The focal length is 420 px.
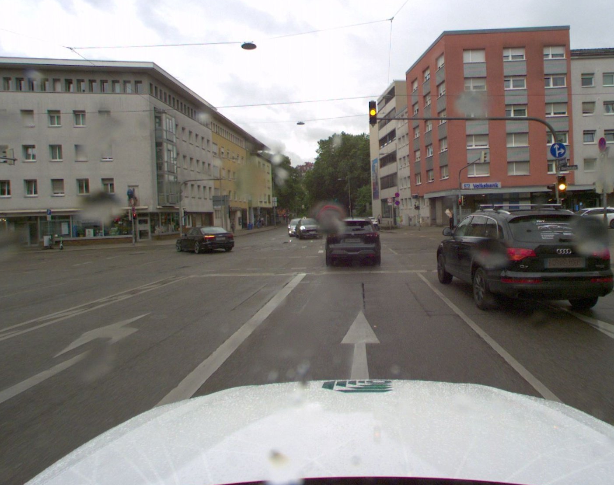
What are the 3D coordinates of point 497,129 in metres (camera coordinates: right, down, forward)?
(18.56, -10.83, 38.91)

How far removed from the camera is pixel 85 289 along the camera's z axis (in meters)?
11.1

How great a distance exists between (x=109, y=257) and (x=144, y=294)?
1639cm

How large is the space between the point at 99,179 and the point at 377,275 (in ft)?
113

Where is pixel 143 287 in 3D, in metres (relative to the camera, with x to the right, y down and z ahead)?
(-3.93, 1.06, 10.98)

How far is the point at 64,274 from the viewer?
1632cm

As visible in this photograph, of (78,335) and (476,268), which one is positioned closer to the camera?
(78,335)

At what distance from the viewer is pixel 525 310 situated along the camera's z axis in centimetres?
630

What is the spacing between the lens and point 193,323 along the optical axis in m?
6.72

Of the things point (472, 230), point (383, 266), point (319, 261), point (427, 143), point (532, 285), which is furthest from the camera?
point (427, 143)

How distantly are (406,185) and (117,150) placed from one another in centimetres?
3436

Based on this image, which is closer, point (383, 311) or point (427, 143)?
point (383, 311)

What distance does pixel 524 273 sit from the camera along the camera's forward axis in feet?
19.2

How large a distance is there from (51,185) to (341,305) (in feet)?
128

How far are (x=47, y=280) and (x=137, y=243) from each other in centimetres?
2599

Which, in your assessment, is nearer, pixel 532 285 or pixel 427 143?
pixel 532 285

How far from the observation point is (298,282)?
35.3ft

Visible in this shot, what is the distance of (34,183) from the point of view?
38.4 meters

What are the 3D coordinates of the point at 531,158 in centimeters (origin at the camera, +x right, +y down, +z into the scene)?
(2185, -802, 3871)

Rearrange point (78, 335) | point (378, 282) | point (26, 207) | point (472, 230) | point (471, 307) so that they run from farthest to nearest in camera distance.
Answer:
point (26, 207), point (378, 282), point (472, 230), point (471, 307), point (78, 335)

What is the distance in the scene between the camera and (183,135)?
154 feet

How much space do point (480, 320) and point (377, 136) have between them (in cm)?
6601

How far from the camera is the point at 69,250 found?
3682 centimetres
